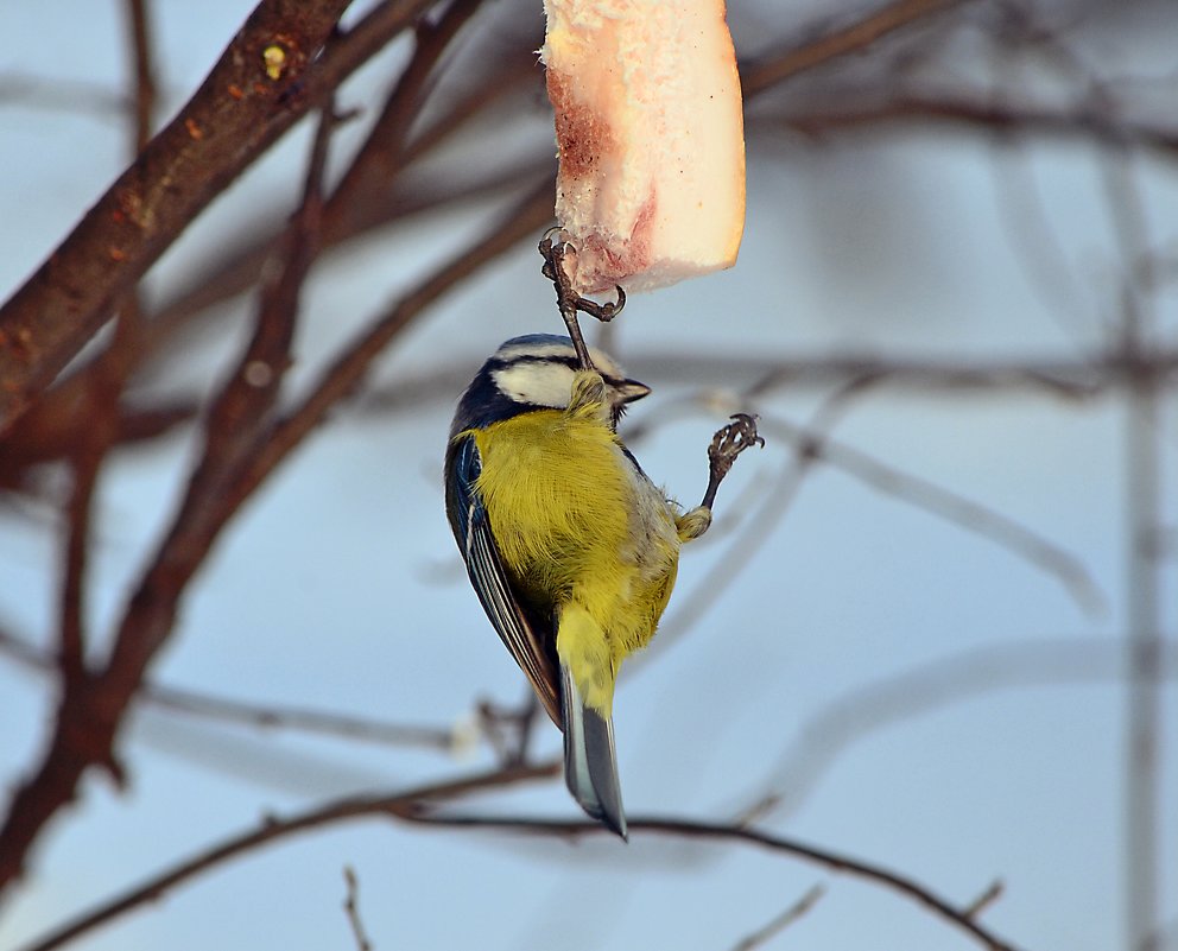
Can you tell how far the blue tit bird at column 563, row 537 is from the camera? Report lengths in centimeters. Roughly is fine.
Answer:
The depth is 44 cm.
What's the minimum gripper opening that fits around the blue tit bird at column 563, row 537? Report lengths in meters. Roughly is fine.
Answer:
About 0.05 m, judging by the image.
